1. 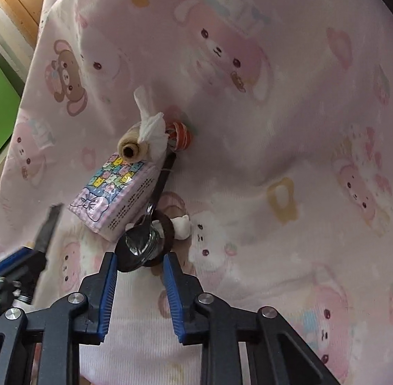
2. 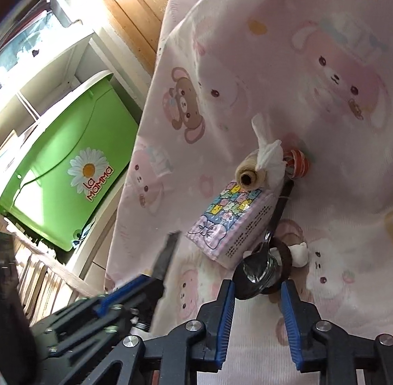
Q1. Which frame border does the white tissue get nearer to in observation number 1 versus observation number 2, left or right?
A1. left

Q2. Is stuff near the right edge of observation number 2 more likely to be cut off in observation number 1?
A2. no

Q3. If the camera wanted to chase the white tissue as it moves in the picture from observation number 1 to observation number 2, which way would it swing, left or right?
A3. right

